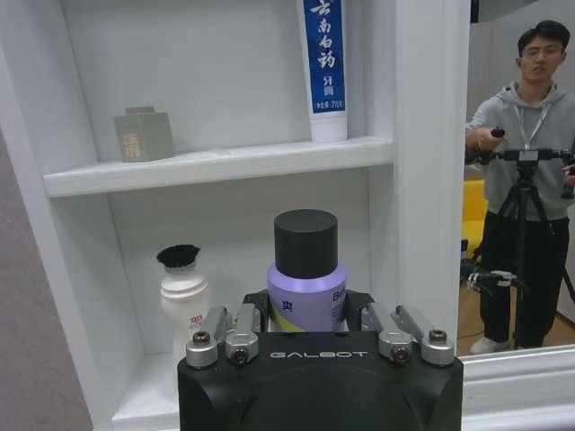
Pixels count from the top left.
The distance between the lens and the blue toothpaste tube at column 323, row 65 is 0.286 m.
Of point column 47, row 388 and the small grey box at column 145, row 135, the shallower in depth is the small grey box at column 145, row 135.
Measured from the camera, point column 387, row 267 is 0.314 m away.
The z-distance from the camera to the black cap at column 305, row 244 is 0.170 m.
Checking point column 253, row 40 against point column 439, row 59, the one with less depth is point column 439, row 59.
